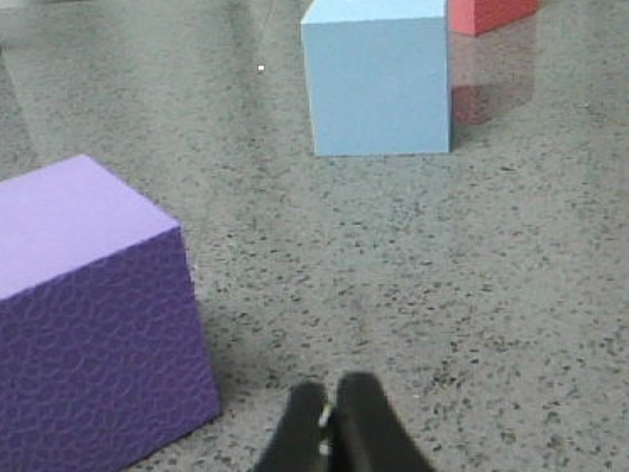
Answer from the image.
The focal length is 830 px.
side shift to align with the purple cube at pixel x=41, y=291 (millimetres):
left 67
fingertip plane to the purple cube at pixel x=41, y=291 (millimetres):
68
